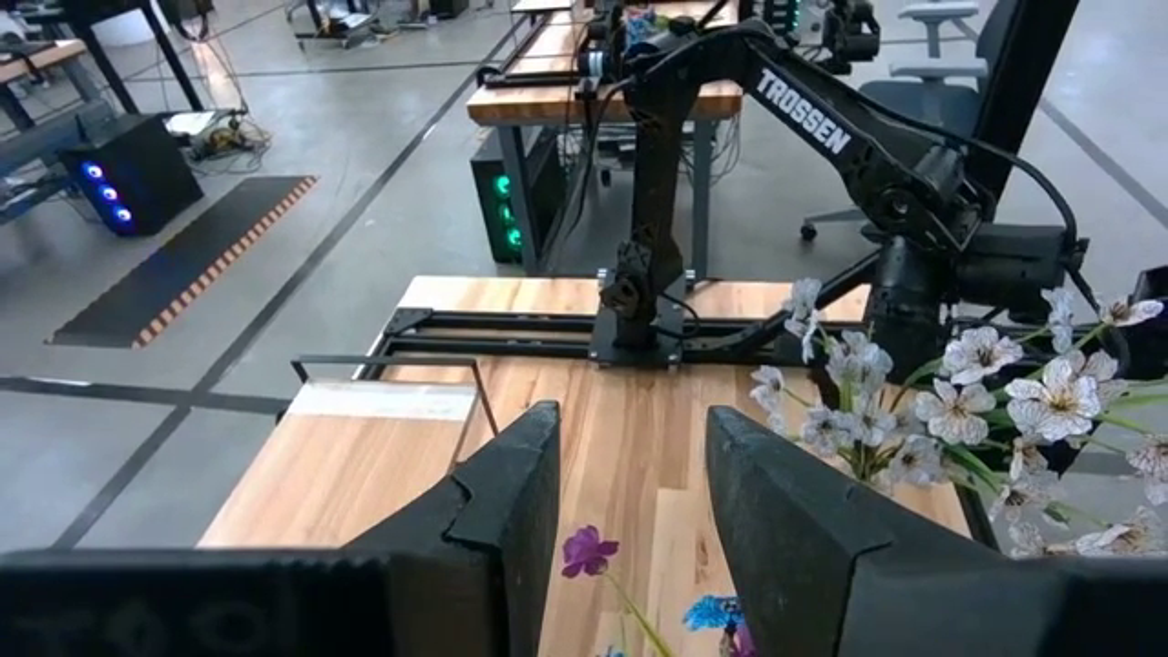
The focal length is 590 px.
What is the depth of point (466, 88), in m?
4.182
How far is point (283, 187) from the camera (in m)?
3.284
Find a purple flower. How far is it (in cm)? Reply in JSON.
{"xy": [590, 550], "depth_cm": 35.3}
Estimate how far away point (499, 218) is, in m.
2.301
